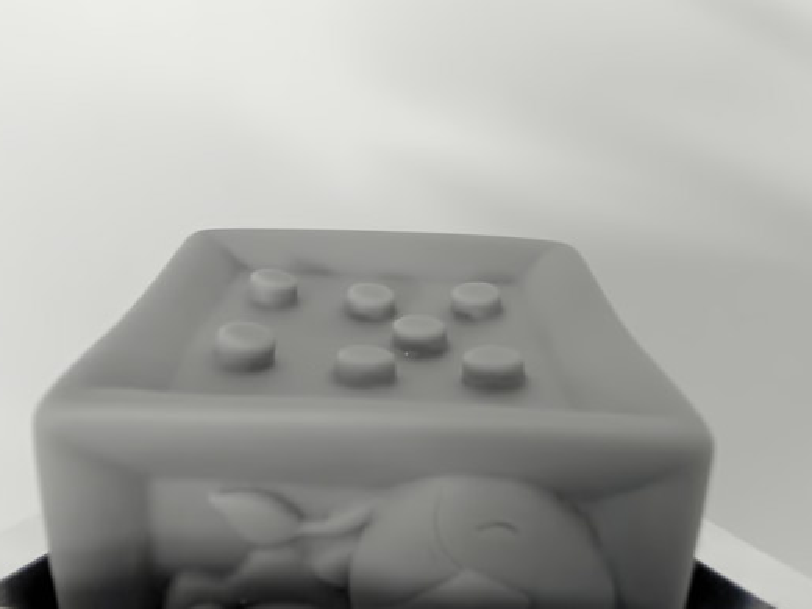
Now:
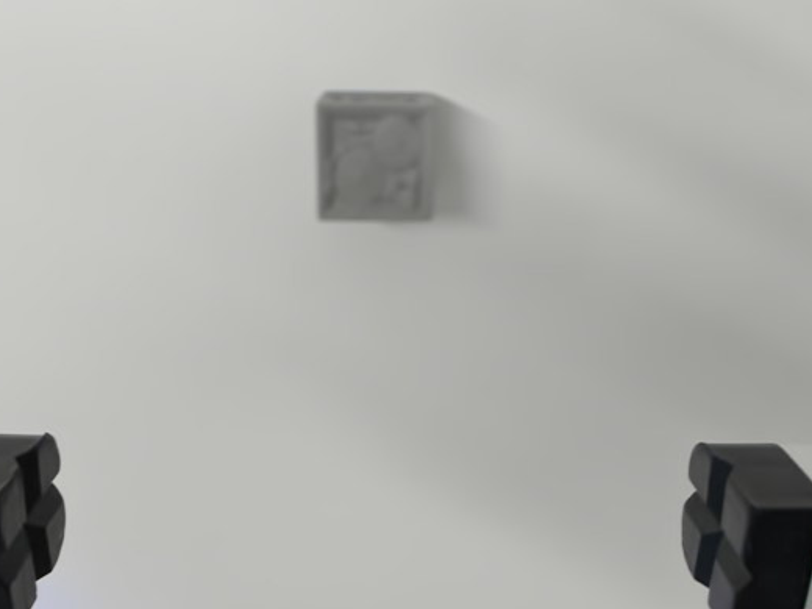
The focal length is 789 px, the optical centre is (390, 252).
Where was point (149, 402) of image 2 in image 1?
out of view
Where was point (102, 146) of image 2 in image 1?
out of view
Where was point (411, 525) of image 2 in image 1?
out of view
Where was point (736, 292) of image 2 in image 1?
out of view
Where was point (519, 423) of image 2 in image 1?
out of view
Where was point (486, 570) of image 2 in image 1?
out of view
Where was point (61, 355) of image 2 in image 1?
out of view
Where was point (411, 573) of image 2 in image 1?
out of view
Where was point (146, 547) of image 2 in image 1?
out of view
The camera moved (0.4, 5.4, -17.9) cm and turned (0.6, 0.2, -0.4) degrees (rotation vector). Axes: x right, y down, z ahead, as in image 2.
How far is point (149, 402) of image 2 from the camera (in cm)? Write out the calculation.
Match in image 1: out of view, so can't triangulate
Estimated depth ~ 44.0 cm
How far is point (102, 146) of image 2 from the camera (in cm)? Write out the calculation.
Match in image 1: out of view, so can't triangulate
Estimated depth ~ 40.3 cm
